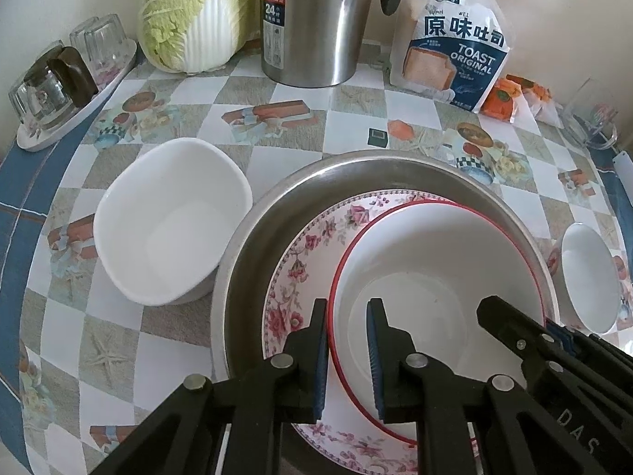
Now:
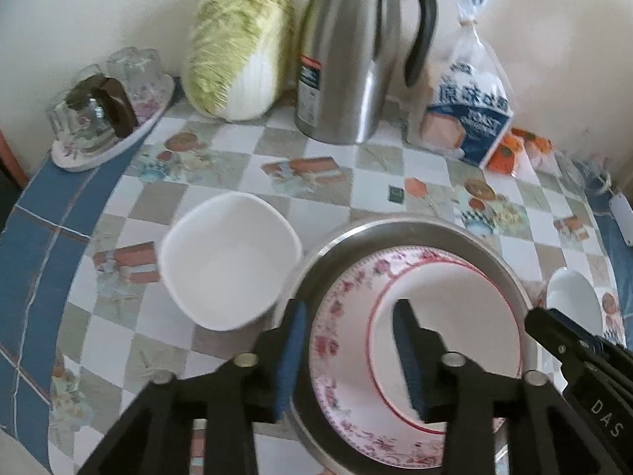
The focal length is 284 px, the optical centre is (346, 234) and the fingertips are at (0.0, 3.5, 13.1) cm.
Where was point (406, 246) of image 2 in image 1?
[389, 190]
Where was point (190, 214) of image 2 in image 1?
[128, 167]
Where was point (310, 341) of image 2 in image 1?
[263, 318]
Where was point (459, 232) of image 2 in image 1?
[453, 173]
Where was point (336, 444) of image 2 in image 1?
[303, 452]
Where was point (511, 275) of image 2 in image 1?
[518, 225]
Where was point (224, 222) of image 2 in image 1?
[168, 174]
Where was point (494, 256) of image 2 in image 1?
[497, 202]
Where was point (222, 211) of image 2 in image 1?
[166, 161]
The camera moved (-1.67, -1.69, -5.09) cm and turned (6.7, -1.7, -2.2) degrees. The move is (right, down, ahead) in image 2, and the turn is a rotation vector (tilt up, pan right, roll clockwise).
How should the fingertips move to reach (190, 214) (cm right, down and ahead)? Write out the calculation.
Same point in image 1: (128, 167)
Lens distortion: too large to triangulate
Depth ~ 21.6 cm
Right of the camera ~ -13.3 cm
Down from the camera ~ -1.7 cm
From the fingertips = (right, down, depth) - fingertips = (-13.3, -1.7, 21.6) - (0.0, 3.5, 13.1) = (-13.3, -5.2, 8.5) cm
Between the fingers? no
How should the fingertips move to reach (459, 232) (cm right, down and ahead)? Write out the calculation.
Same point in image 1: (453, 173)
Lens distortion: too large to triangulate
Depth ~ 25.5 cm
Right of the camera ~ 10.7 cm
Down from the camera ~ -0.2 cm
From the fingertips = (right, down, depth) - fingertips = (10.7, -0.2, 25.5) - (0.0, 3.5, 13.1) = (10.7, -3.7, 12.4) cm
Between the fingers? no
